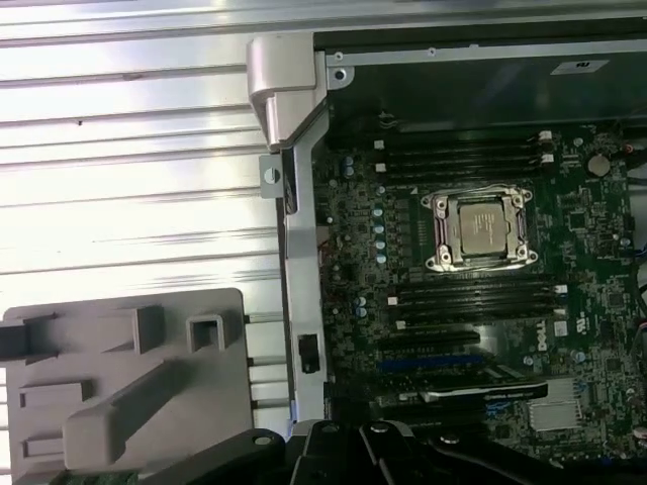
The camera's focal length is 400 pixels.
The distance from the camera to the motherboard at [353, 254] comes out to 358 mm.
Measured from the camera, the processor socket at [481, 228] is 354 mm away.
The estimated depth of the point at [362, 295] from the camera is 356 mm.
